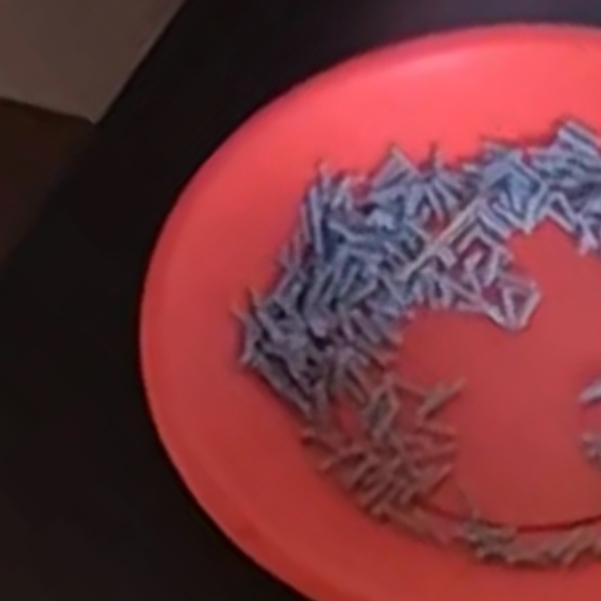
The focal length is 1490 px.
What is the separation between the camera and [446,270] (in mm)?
418

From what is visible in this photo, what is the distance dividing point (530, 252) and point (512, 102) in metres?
0.051

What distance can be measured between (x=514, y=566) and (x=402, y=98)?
0.152 meters

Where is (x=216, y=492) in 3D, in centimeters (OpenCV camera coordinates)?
(-2.0, 4.6, 35.7)

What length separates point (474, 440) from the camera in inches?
15.18

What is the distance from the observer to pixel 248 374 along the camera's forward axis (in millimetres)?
399

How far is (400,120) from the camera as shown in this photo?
1.458ft

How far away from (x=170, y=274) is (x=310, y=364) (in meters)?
0.045

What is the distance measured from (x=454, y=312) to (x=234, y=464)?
0.081m

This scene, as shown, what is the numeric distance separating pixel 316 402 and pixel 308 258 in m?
0.047

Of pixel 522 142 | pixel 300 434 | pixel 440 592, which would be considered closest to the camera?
pixel 440 592

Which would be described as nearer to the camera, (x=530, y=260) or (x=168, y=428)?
(x=168, y=428)

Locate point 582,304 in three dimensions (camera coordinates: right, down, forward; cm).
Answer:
(7.8, 0.1, 41.0)

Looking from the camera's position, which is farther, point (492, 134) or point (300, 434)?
point (492, 134)

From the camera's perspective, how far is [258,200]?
426mm

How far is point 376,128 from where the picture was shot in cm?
44.3

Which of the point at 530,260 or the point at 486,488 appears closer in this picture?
the point at 486,488

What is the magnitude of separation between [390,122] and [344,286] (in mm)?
57

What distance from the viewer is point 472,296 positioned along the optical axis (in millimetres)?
415

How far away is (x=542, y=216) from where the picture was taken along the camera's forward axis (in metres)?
0.429

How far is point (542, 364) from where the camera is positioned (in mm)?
399

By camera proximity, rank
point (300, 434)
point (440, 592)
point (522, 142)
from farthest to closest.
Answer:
point (522, 142) → point (300, 434) → point (440, 592)

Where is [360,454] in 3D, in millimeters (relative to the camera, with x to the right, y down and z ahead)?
(16, 40, 388)
